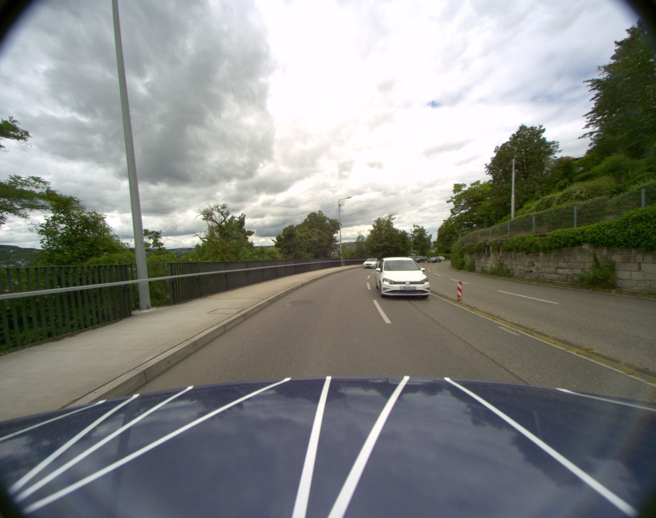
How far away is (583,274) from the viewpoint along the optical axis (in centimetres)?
976

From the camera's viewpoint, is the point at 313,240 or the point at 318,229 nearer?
the point at 313,240

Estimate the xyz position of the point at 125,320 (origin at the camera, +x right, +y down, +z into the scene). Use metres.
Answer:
(-4.91, 1.41, 5.55)

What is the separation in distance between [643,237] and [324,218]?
32.8 metres

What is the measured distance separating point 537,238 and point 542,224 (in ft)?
4.63

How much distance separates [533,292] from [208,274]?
1432cm

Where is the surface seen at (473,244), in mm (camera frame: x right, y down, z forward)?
(14220, -1718, 22747)

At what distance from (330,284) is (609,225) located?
40.5 feet

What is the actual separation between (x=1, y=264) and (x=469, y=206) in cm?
4771

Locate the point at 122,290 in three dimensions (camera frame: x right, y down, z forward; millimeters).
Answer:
(-4746, 670, 5285)

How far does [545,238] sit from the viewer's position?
12.0 meters

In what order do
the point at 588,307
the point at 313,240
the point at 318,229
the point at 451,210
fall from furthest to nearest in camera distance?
the point at 451,210
the point at 318,229
the point at 313,240
the point at 588,307

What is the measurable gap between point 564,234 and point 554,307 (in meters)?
5.50

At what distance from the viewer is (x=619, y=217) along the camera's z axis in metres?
8.93

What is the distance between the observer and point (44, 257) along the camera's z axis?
300 inches

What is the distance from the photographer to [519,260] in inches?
565

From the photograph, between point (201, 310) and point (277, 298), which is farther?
point (277, 298)

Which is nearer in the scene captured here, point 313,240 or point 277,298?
point 277,298

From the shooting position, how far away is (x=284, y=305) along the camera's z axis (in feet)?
27.2

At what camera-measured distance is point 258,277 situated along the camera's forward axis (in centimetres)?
1336

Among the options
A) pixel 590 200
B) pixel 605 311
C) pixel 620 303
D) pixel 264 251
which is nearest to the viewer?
pixel 605 311

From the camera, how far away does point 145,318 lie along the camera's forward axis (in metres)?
6.11

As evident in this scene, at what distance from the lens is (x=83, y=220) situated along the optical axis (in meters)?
7.25
